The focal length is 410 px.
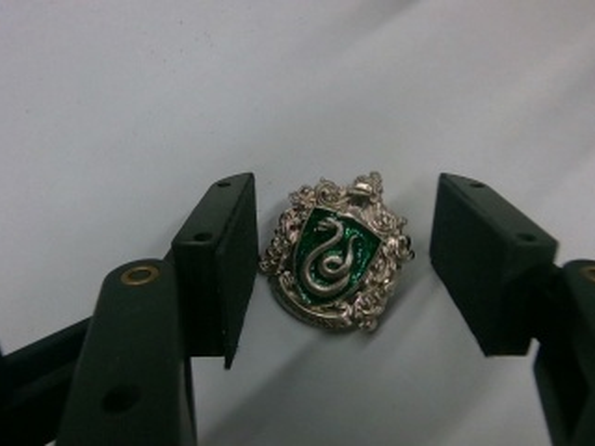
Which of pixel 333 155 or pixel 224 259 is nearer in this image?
pixel 224 259

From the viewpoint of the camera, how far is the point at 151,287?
6.7cm

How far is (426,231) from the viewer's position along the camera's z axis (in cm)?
11.0

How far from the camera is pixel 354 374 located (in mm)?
100

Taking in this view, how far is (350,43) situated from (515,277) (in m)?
0.093

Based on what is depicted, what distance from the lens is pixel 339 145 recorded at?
11.8 centimetres

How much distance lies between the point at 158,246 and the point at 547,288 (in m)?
0.093

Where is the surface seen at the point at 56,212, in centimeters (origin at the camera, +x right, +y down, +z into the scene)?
(-6.7, -0.3, 11.6)

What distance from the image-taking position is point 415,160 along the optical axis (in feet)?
0.381

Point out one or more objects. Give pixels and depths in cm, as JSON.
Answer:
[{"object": "badge", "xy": [335, 253], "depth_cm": 10.1}]

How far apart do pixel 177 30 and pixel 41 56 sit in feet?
0.142

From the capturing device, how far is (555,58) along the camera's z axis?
124 mm

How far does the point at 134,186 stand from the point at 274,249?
0.046 m

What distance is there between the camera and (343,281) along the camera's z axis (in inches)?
3.96

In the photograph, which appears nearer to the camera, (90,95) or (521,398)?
(521,398)

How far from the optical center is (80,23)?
0.135 m

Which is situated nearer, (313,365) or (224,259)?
(224,259)

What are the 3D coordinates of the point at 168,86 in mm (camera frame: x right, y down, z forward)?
(-40, -42, 127)
